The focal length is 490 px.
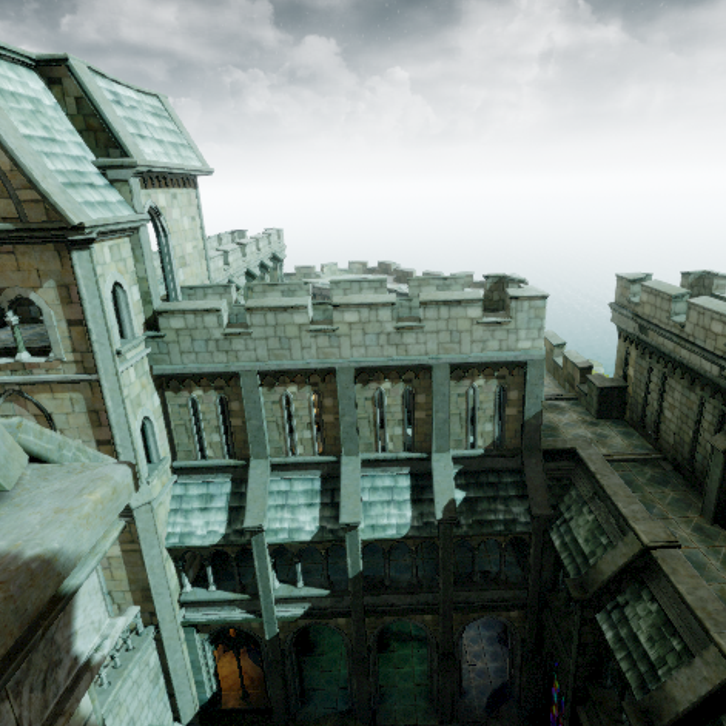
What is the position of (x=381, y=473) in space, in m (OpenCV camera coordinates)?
(0.74, 3.99, 17.92)

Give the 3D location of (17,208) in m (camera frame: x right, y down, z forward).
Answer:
(-8.51, -3.84, 12.74)

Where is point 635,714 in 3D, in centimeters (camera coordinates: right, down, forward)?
(571, 730, 1012)

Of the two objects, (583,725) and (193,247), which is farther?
(193,247)

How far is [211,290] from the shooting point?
19325 millimetres

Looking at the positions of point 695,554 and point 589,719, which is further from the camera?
point 589,719

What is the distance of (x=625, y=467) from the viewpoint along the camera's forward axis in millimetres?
17042

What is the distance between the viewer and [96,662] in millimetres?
2000

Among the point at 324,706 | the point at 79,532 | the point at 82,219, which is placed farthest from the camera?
the point at 324,706

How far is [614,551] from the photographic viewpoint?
1315 centimetres

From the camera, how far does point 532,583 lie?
1750cm

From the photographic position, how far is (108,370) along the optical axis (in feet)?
47.1

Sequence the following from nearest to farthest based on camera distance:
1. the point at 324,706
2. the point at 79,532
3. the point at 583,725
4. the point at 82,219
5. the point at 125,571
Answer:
the point at 79,532 → the point at 82,219 → the point at 583,725 → the point at 125,571 → the point at 324,706

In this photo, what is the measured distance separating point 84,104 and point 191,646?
18681mm

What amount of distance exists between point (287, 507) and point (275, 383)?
448 centimetres

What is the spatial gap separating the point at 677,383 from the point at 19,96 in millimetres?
21347

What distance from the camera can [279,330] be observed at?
1617 cm

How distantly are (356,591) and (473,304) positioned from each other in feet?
35.9

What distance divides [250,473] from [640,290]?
16459 millimetres

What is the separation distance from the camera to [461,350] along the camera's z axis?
634 inches

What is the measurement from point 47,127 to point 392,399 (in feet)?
41.6

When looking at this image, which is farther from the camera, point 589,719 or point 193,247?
point 193,247

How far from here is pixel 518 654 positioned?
19030 millimetres
